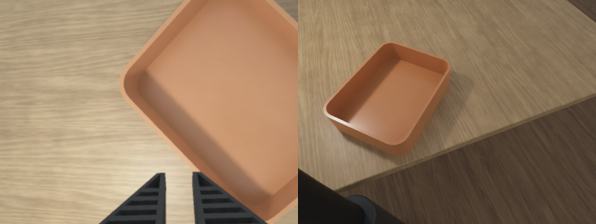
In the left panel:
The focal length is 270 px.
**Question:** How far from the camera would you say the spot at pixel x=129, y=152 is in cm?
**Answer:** 44.1 centimeters.

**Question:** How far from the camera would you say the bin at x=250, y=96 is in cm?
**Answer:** 38.2 centimeters.

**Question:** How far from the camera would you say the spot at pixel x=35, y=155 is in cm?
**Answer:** 49.1 centimeters.

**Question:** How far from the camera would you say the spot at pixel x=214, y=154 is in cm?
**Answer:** 40.0 centimeters.

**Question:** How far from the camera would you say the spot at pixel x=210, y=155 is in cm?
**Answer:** 40.1 centimeters.

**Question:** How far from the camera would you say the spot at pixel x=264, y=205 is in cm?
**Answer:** 36.9 centimeters.

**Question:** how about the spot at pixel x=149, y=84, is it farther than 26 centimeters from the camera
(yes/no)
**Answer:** Yes.

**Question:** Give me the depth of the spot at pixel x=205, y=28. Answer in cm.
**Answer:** 39.8 centimeters.

